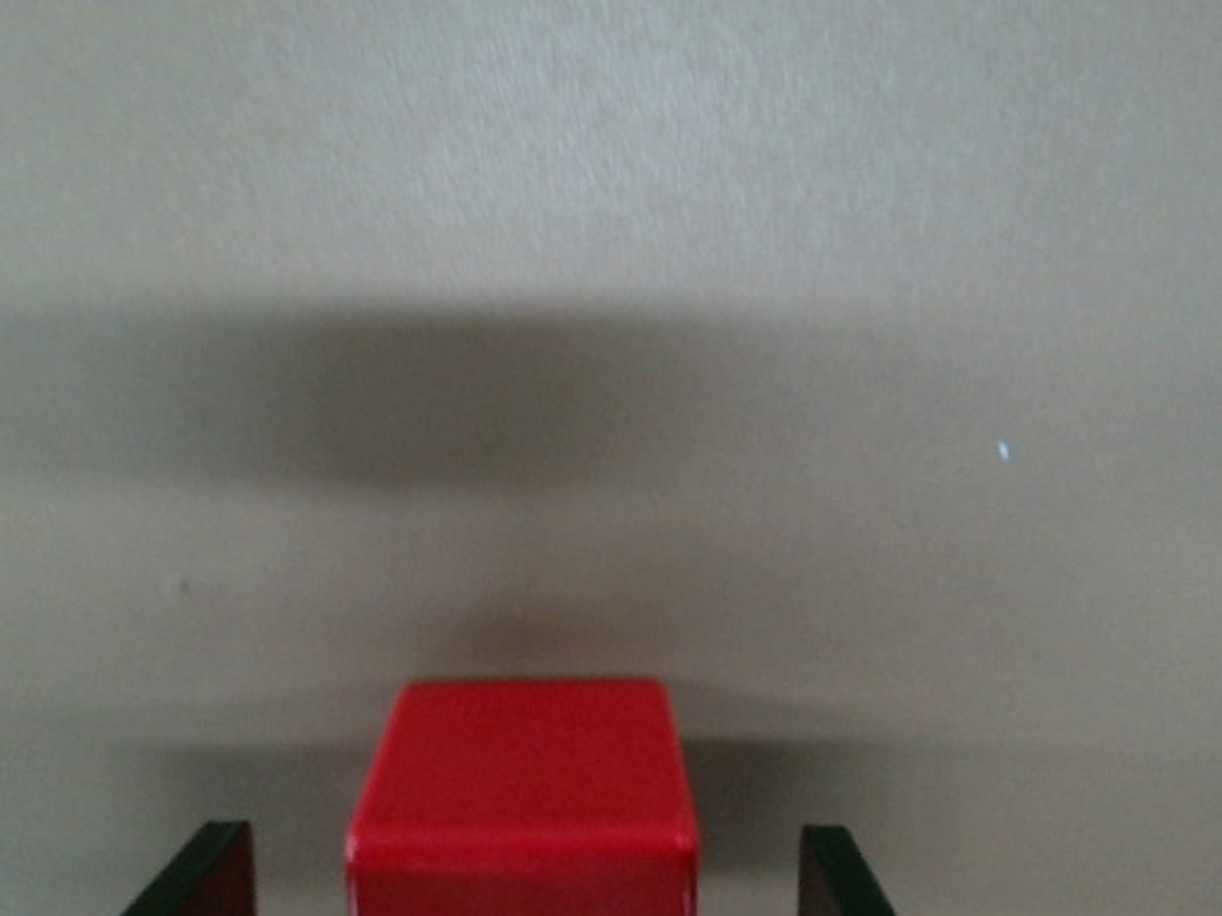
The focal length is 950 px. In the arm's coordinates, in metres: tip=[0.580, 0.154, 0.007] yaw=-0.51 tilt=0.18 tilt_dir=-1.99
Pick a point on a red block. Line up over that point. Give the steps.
Red block: pixel (523, 839)
Where the gripper would land: (529, 847)
Gap right in the picture: about 0.002 m
Gap up in the picture: about 0.024 m
Picture right, in the arm's axes = (cos(yaw), sin(yaw)) = (cos(-0.51), sin(-0.51)) = (0.873, -0.488)
Picture up, in the arm's axes = (-sin(yaw), cos(yaw)) = (0.488, 0.873)
Move = gap right * picture right + gap up * picture up = 0.002 * (0.873, -0.488) + 0.024 * (0.488, 0.873) = (0.013, 0.020) m
Target = tip + move = (0.580, 0.154) + (0.013, 0.020) = (0.593, 0.174) m
Length of the move = sqrt(0.013^2 + 0.020^2) = 0.024 m
Lined up before the move (within 0.02 m)? 0.024 >= 0.02, so no
